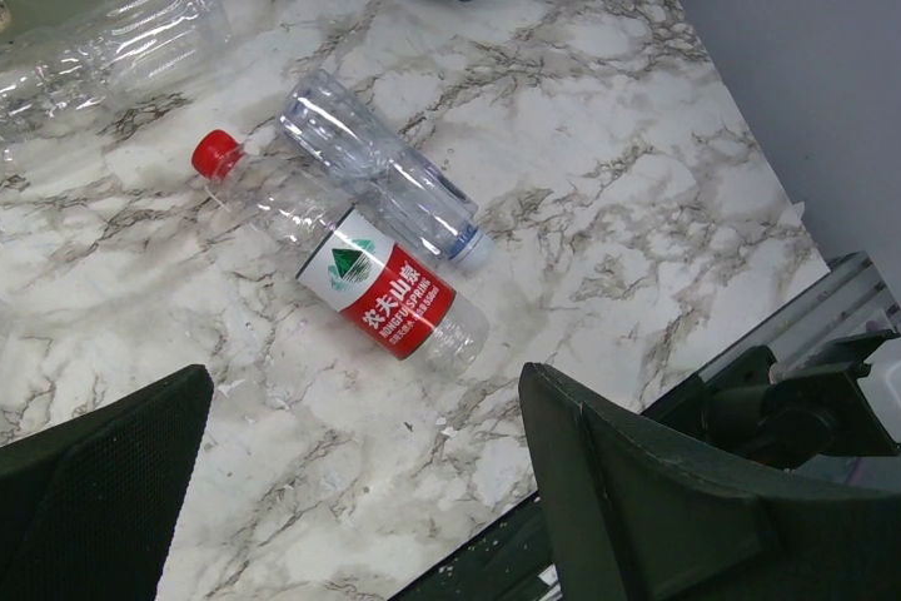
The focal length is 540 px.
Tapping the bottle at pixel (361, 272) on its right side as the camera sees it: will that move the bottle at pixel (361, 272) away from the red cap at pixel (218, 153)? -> no
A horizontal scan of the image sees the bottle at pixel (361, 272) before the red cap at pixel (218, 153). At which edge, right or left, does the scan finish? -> left
